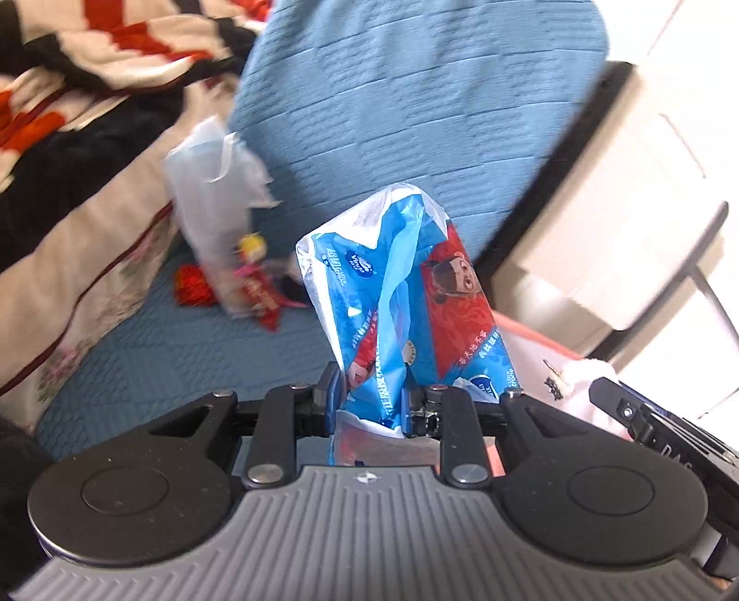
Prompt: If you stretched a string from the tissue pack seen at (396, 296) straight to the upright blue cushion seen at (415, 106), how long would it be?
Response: 27.8 centimeters

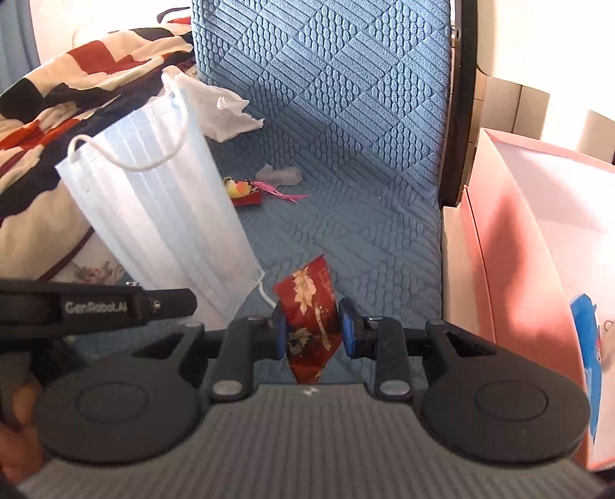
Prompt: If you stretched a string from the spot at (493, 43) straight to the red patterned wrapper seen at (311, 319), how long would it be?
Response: 35.5 centimeters

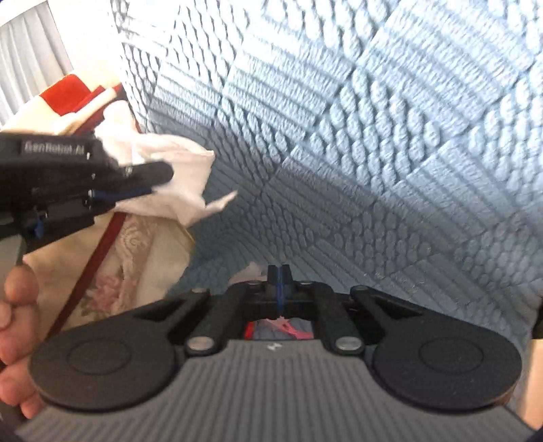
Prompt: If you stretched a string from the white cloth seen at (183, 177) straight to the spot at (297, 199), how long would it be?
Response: 8.3 centimeters

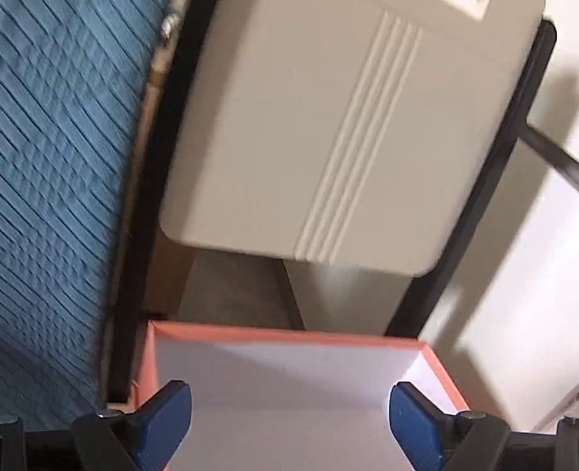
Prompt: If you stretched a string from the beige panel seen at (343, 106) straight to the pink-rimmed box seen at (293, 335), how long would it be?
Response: 21.4 centimeters

